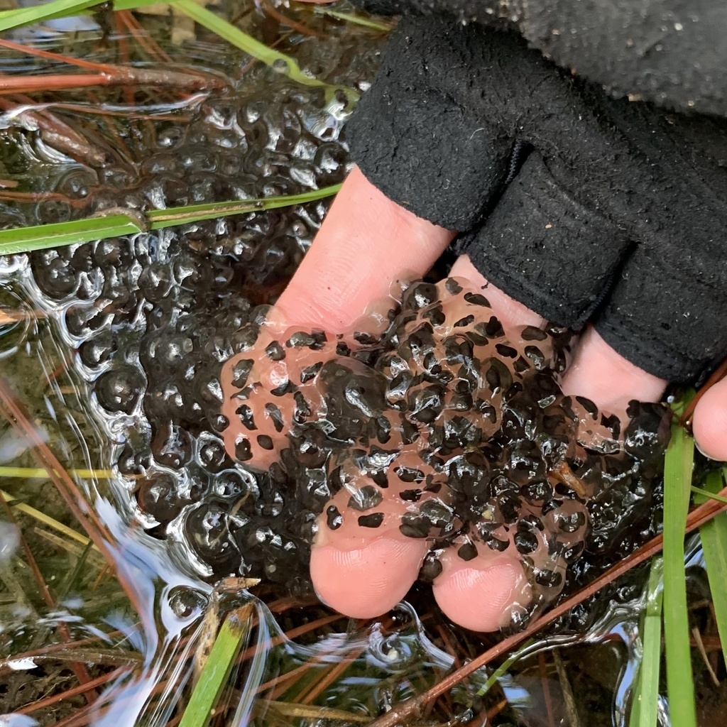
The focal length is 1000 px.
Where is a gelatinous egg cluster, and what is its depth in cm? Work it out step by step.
Location: (320, 386)
Edges: (40, 203), (621, 556)
Apparent size = √((621 − 40)² + (556 − 203)²) = 680 px
Real size ≈ 11.3 cm
Depth = focal length × real size / apparent size = 1000 × 11.3 / 680 = 16.6 cm
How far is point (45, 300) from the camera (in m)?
0.18
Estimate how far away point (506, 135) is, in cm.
15.9
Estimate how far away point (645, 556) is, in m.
0.16
